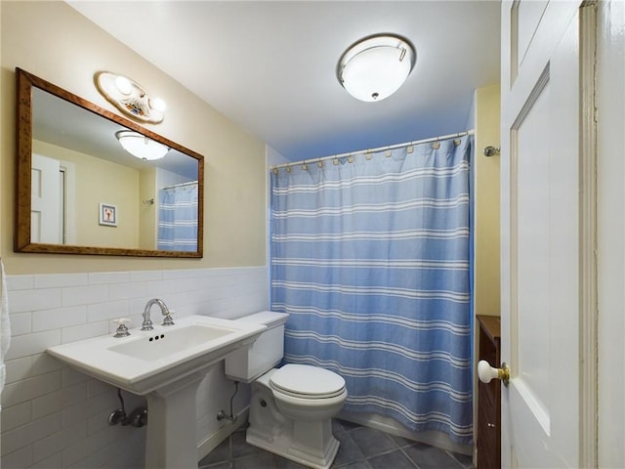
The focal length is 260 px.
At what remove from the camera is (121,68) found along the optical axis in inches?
48.5

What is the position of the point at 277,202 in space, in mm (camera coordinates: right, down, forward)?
(-294, -269, 2217)

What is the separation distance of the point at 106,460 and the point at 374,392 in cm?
150

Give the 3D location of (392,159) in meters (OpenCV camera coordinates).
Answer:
(0.55, -0.52, 1.81)

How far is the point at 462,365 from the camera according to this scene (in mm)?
1543

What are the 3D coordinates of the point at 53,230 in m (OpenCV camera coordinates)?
(-0.98, -0.02, 0.99)

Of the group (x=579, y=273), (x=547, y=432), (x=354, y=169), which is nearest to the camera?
(x=579, y=273)

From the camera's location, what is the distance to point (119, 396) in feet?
3.88

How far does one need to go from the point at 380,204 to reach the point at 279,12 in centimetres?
120

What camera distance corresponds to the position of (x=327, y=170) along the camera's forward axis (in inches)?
79.8

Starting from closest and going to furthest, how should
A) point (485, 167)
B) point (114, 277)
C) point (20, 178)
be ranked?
point (20, 178) → point (114, 277) → point (485, 167)

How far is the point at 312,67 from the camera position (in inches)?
53.9

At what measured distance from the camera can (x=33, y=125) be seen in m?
0.96

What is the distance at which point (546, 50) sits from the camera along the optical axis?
0.47m

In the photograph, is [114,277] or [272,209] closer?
[114,277]

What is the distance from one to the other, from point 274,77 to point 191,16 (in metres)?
0.47

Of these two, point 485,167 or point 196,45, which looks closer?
point 196,45

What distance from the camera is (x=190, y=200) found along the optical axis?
157cm

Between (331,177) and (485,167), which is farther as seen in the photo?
(331,177)

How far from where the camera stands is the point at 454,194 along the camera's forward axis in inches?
64.1

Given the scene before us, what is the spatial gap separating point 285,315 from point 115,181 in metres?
1.34

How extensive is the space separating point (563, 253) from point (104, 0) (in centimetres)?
167

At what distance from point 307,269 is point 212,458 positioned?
1.30 metres
